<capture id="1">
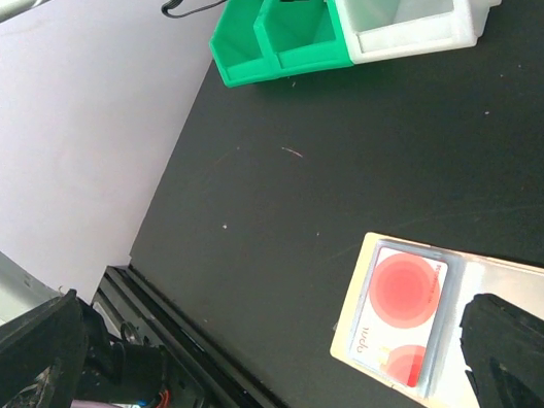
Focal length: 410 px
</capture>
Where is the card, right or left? right
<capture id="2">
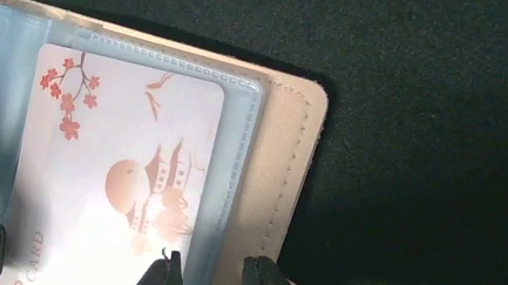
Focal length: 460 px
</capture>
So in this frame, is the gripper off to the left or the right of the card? right
